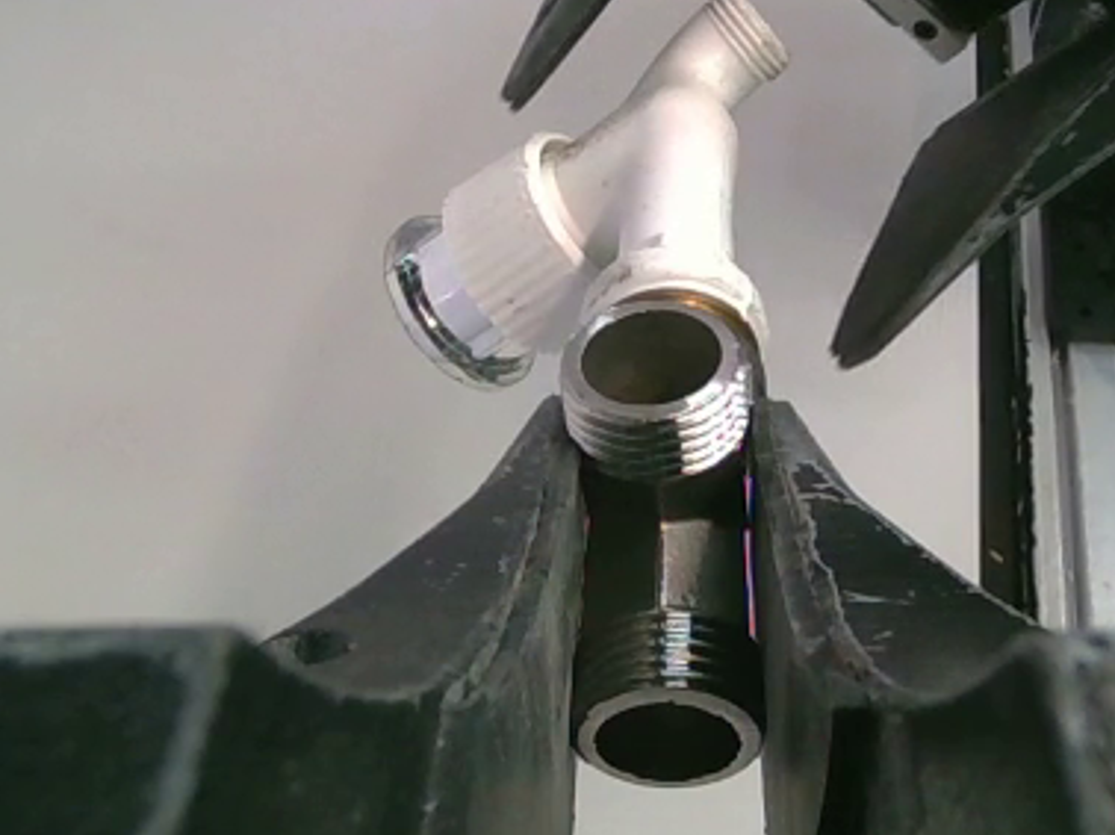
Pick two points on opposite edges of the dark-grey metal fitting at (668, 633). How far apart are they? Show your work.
Physical size ~ 3.2 cm
Edge pixels: (668, 482), (668, 786)
Apparent size = 786 - 482 = 304 px
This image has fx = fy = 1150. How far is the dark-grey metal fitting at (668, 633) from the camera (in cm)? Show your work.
Distance from the camera = focal length * physical size / apparent size = 1150 * 3.2 / 304 = 12.1 cm
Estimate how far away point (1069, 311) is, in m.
0.523
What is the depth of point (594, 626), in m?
0.120
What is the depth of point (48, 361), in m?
0.577
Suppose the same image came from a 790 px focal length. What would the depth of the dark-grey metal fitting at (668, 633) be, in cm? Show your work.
Distance from the camera = focal length * physical size / apparent size = 790 * 3.2 / 304 = 8.3 cm
